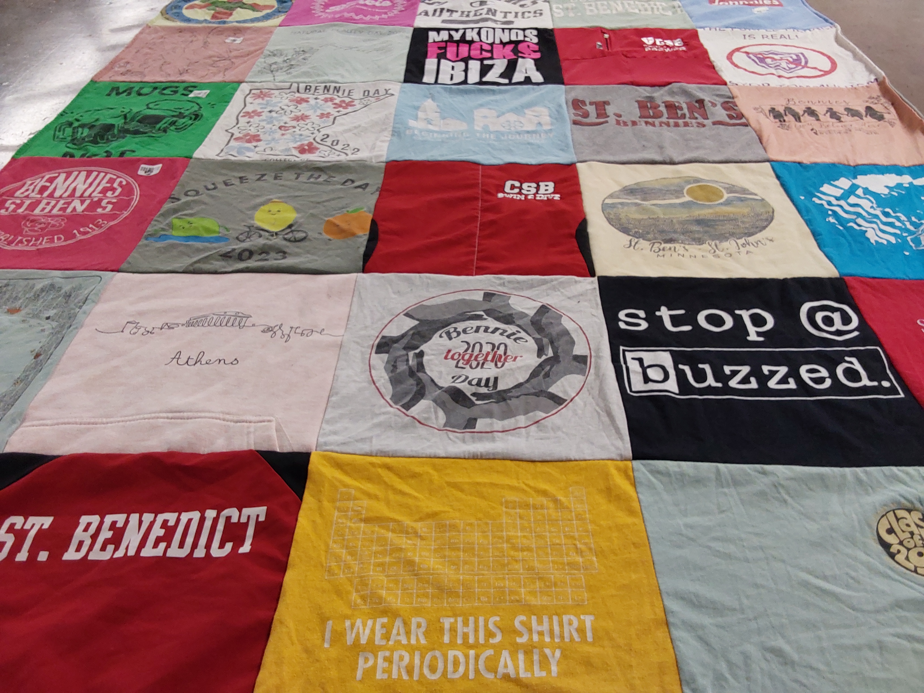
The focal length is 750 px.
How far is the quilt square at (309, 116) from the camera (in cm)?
141.9
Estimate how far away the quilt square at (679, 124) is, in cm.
140.1
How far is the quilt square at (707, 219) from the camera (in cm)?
114.7
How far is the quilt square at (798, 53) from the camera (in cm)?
164.6
